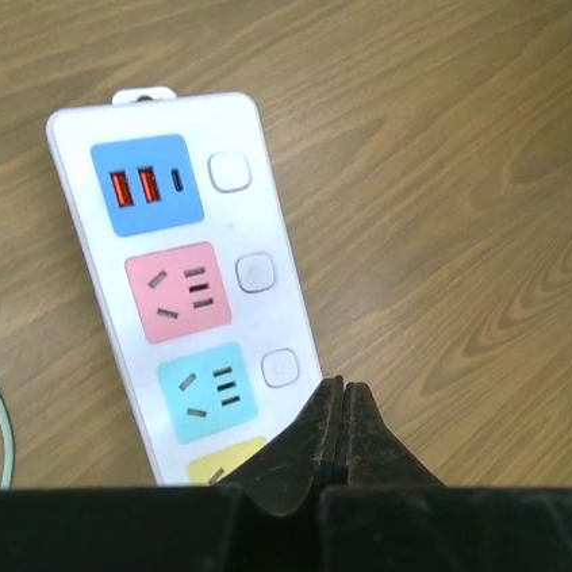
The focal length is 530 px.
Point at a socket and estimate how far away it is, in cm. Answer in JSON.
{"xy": [177, 284], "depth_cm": 20.5}
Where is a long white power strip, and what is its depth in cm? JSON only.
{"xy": [168, 183], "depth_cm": 20.1}
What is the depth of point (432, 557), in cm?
3.2
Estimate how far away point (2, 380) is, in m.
0.205
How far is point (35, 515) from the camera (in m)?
0.033
